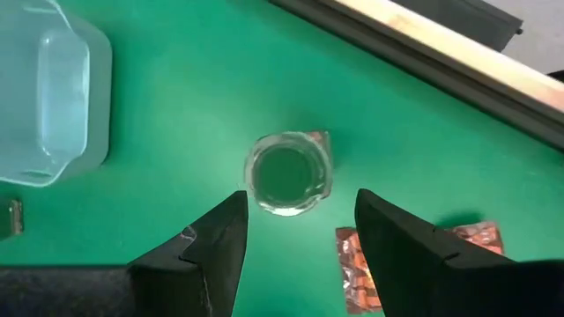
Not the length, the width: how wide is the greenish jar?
My estimate is 47 millimetres.

